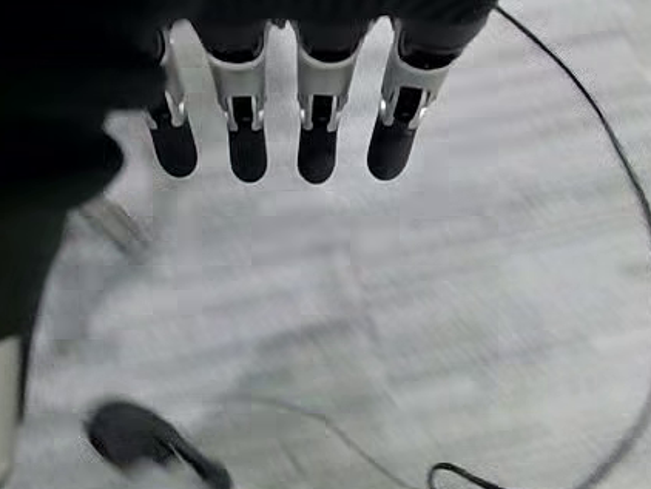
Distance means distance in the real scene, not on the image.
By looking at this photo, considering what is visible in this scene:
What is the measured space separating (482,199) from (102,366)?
1.631ft

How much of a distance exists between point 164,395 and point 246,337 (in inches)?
4.59

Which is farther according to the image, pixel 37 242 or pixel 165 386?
pixel 165 386

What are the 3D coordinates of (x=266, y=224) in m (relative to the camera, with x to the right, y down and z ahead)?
(-0.074, -0.024, 0.591)

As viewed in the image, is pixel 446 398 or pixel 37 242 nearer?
pixel 37 242

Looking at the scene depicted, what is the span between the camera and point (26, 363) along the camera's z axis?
0.345 ft

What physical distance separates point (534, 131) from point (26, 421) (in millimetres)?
699

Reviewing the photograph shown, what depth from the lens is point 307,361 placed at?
567 millimetres

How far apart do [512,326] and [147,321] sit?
42.9 cm

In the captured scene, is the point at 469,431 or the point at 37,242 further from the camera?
the point at 469,431

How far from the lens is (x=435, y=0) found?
0.342 ft

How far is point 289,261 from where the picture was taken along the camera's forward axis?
586 mm

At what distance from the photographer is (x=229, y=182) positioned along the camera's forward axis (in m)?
0.594

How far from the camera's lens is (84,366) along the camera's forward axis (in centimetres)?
54.6

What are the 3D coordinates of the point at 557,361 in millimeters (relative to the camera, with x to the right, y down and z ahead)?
(263, 135, 581)

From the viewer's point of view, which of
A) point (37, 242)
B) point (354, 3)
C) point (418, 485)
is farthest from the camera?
point (418, 485)

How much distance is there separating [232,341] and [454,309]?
0.870 feet

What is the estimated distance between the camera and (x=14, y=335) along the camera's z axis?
75mm

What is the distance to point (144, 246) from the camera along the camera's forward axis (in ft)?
1.870

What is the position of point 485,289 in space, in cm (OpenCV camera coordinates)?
(18.6, 5.4, 59.3)

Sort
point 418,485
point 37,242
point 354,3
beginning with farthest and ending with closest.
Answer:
point 418,485 > point 354,3 > point 37,242

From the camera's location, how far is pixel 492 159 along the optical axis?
0.622 m
